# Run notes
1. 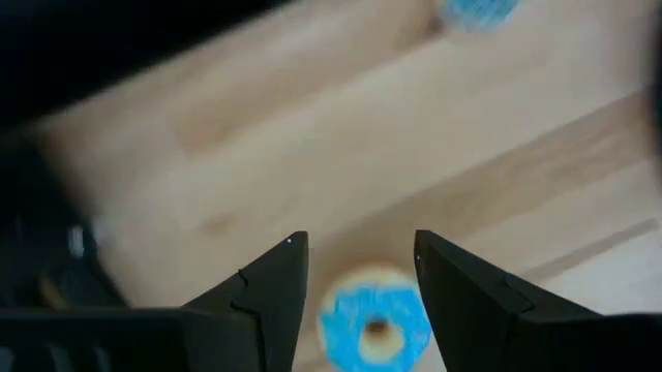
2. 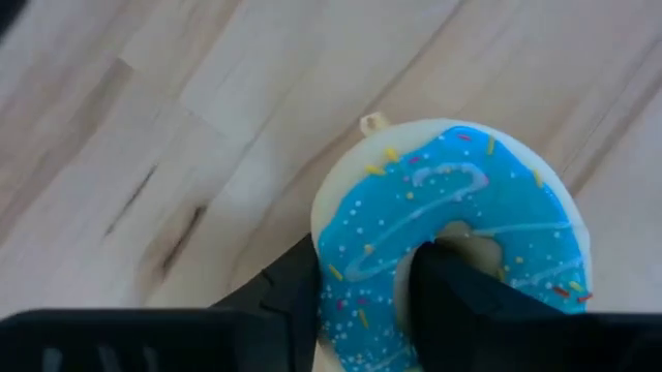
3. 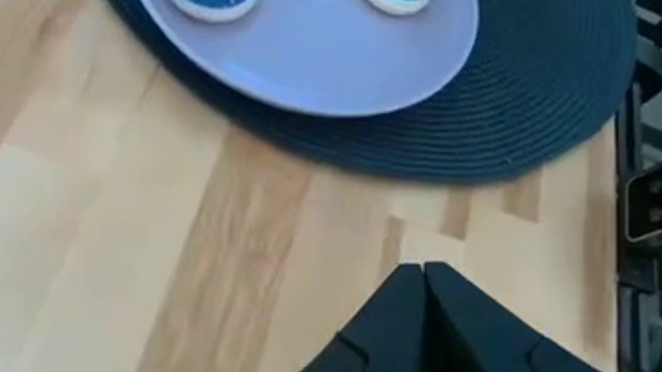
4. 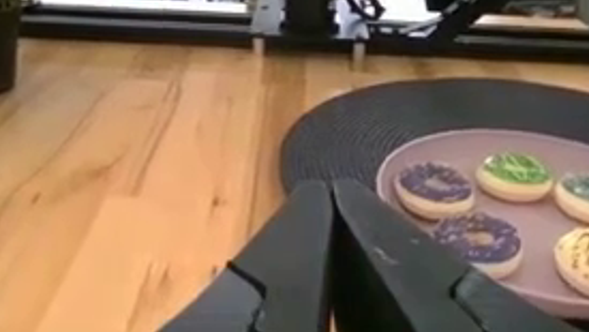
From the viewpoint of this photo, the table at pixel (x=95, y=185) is 18.7 inches away.
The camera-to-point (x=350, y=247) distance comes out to 3.4 inches.
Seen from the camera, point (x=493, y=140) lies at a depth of 20.2 inches.
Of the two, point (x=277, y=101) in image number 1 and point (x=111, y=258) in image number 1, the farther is point (x=111, y=258) in image number 1.
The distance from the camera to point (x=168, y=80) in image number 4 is 26.0 inches.
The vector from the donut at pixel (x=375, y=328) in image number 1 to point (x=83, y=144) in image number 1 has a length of 9.7 inches.
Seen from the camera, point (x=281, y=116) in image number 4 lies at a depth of 23.4 inches.
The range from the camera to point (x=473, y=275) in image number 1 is 2.9 inches.
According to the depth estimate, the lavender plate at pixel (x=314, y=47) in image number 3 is 12.8 inches from the camera.
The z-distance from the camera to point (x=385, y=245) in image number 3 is 11.8 inches.
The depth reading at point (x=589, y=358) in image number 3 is 12.0 inches.
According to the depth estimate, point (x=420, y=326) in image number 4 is 2.5 inches from the camera.
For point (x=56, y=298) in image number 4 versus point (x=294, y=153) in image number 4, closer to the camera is point (x=56, y=298) in image number 4.
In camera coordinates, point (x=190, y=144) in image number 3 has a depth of 11.4 inches.
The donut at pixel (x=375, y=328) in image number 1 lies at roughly 9.4 inches from the camera.
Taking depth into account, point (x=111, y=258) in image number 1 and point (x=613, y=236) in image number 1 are 14.8 inches apart.
